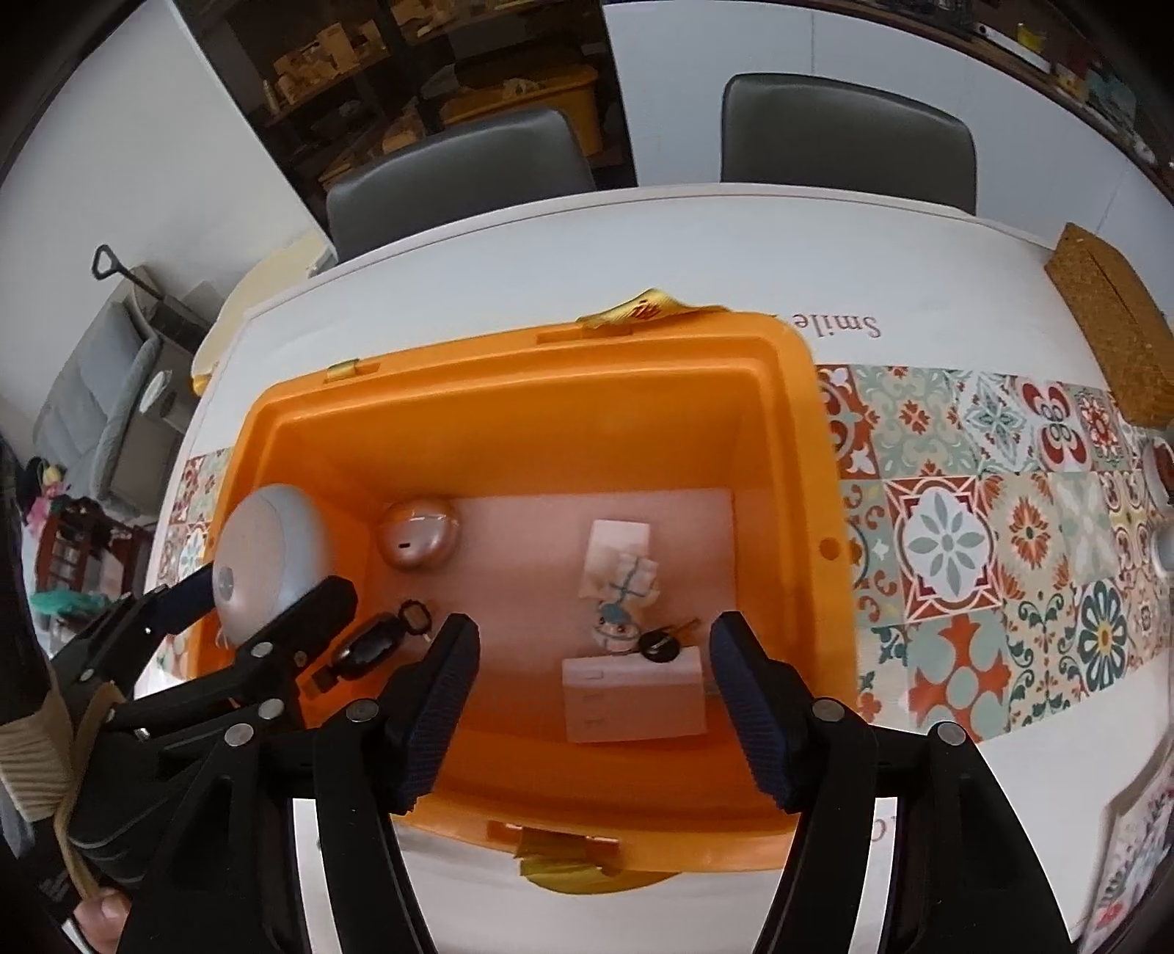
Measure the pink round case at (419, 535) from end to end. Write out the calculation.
True size ≈ 4.4 cm
Endpoints: (419, 500), (419, 568)
Size in pixels = 568 − 500 = 68 px
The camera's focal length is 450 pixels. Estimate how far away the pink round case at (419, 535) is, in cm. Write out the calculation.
Depth = focal length × true size / size in pixels = 450 × 4.4 / 68 = 29.1 cm
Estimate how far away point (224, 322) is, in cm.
108.7
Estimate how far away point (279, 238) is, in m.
1.161
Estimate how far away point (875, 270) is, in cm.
34.0
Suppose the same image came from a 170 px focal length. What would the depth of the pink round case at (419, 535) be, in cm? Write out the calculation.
Depth = focal length × true size / size in pixels = 170 × 4.4 / 68 = 11.0 cm
